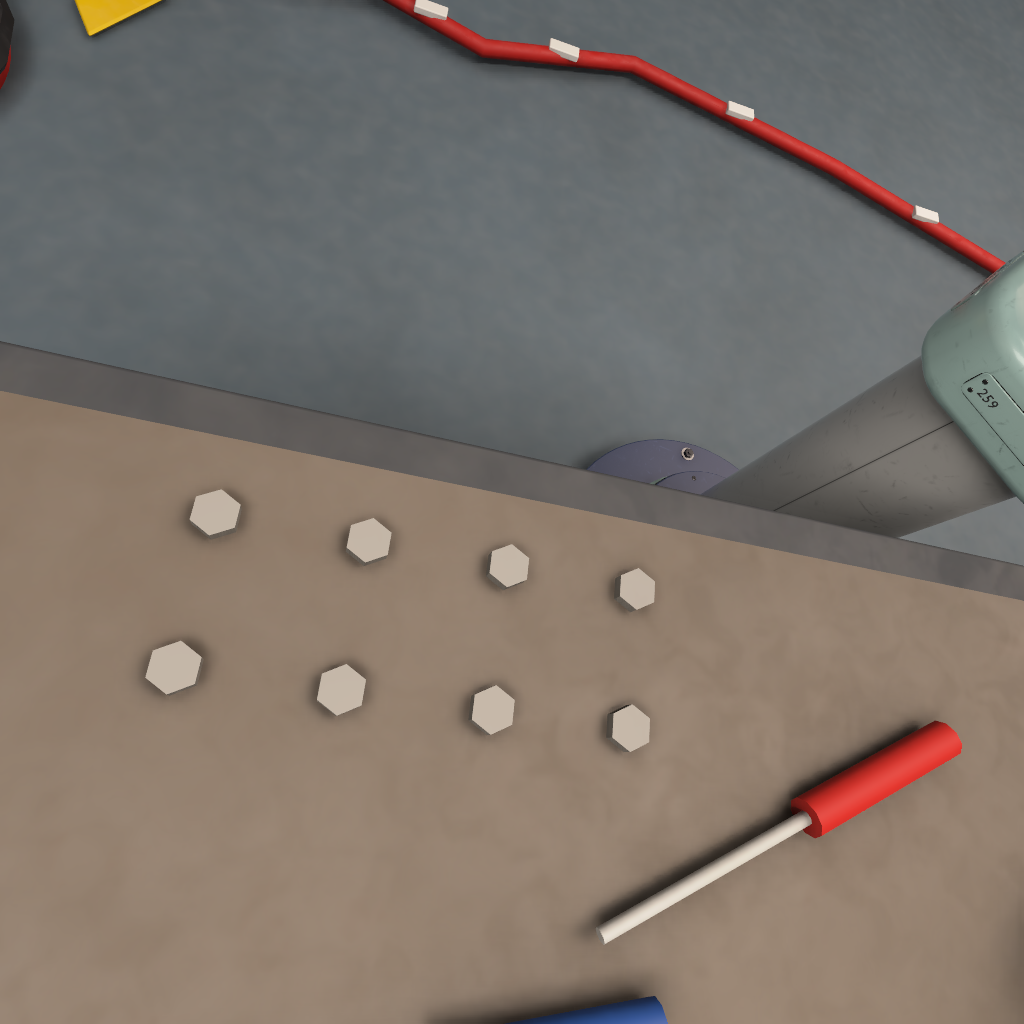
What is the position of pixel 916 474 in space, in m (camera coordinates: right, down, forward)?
(0.405, -0.038, 0.704)

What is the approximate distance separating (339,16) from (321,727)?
5.436 ft

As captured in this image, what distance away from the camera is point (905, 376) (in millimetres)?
714

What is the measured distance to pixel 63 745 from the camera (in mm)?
303

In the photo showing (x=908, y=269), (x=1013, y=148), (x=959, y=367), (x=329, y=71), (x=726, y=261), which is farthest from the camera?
(x=1013, y=148)

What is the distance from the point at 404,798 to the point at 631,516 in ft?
0.651

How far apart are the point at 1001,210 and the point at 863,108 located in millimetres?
476

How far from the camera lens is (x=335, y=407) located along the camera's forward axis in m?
1.219

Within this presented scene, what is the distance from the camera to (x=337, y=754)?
0.332m

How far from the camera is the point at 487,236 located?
142.2 cm

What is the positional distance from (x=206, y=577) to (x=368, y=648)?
0.085m

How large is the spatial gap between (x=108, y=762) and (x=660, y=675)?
27.2cm

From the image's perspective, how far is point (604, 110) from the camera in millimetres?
1626

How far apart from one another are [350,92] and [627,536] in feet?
4.607

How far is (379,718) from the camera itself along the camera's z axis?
0.343 meters

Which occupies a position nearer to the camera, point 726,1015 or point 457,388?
point 726,1015

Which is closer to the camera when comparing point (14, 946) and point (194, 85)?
point (14, 946)

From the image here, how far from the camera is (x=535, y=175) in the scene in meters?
1.507

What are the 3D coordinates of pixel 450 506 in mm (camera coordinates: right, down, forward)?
(-34, -3, 386)

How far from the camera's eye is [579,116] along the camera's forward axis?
1598 mm

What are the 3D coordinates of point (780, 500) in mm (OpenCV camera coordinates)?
(335, -14, 878)

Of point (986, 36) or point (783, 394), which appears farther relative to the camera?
point (986, 36)

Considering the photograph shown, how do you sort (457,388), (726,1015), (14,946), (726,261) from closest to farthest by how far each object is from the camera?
(14,946)
(726,1015)
(457,388)
(726,261)
